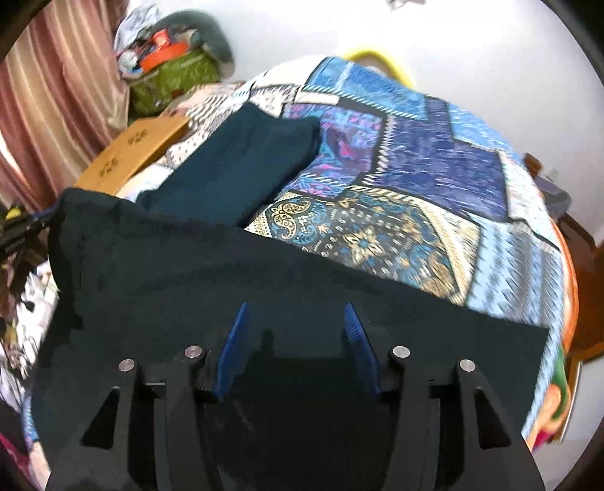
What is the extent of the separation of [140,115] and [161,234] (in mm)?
1677

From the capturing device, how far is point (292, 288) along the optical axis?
177 mm

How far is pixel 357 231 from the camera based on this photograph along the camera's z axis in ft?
0.715

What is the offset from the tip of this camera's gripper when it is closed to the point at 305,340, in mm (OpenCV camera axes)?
(6, 24, 22)

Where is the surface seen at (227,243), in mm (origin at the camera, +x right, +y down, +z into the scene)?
(-59, -7, 197)

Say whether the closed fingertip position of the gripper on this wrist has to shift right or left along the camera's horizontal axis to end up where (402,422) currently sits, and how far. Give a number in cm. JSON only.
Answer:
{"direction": "right", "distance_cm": 2.7}

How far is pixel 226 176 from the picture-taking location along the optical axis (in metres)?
0.312

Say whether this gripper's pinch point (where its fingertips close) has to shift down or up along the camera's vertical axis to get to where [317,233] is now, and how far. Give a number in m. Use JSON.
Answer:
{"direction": "up", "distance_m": 0.053}

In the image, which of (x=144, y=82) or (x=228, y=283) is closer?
(x=228, y=283)

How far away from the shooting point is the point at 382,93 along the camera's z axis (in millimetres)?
392

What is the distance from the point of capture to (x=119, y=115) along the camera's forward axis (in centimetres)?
102.7

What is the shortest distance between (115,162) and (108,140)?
3.411ft

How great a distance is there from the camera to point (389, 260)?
0.202 metres

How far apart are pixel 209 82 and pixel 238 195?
1474 millimetres

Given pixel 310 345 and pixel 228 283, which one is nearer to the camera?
pixel 310 345

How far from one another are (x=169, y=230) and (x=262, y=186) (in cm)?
12.7

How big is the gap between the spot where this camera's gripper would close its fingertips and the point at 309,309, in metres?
0.038

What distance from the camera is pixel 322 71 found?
1.336 ft

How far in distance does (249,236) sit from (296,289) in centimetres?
6.4

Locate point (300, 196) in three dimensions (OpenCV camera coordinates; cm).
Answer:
(0.6, -5.9, 24.9)

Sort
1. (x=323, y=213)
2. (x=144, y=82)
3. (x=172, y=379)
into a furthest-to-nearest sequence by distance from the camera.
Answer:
(x=144, y=82), (x=323, y=213), (x=172, y=379)

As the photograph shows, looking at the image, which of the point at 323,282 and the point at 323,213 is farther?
the point at 323,213

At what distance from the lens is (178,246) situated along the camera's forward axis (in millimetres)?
195

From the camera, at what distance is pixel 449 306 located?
172 millimetres

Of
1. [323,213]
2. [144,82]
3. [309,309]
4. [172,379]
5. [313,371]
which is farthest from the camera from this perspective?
[144,82]

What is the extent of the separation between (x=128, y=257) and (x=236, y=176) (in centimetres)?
18.2

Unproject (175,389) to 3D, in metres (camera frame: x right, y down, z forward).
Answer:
(-0.037, 0.042, 0.055)
